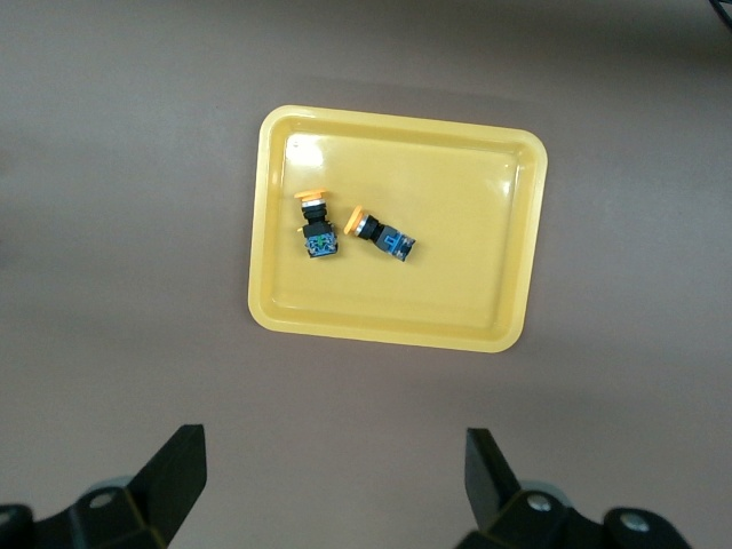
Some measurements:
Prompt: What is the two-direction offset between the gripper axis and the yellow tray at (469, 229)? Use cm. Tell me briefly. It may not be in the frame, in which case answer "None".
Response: 14 cm right and 7 cm up in the gripper's frame.

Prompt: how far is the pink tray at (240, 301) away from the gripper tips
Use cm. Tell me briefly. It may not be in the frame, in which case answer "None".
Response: None

